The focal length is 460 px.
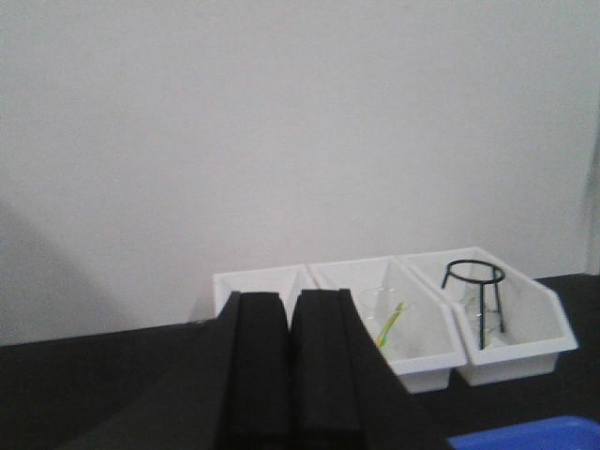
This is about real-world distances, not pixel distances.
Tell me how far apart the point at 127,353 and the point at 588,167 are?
0.902 meters

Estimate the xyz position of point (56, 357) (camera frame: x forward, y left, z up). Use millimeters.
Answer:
(744, 372, -243)

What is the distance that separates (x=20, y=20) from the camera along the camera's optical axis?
650mm

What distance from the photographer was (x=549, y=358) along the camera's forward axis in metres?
0.640

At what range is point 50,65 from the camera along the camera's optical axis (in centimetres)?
67.2

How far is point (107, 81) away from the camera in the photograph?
2.272 ft

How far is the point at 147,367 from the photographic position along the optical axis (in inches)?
27.93

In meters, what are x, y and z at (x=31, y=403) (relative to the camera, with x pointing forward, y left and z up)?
(0.644, 0.358, -0.275)

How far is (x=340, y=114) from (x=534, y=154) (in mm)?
384

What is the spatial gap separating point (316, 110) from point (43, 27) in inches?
16.45

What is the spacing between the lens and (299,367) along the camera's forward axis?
8.7cm

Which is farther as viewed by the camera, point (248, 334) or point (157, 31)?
point (157, 31)

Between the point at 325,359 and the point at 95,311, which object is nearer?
the point at 325,359

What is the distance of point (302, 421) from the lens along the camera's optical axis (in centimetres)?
7.4

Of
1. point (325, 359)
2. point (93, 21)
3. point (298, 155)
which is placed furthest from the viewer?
point (298, 155)

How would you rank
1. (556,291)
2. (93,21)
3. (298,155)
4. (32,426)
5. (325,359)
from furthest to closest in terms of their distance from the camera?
(556,291)
(298,155)
(93,21)
(32,426)
(325,359)

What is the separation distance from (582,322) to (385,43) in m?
0.564

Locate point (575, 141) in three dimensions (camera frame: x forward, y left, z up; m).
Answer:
(0.873, -0.536, 0.121)

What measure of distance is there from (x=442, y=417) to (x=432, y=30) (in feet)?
1.925

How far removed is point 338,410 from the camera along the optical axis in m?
0.075

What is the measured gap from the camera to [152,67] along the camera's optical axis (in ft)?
2.297

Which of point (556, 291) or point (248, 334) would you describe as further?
point (556, 291)

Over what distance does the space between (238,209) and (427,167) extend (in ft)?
1.130
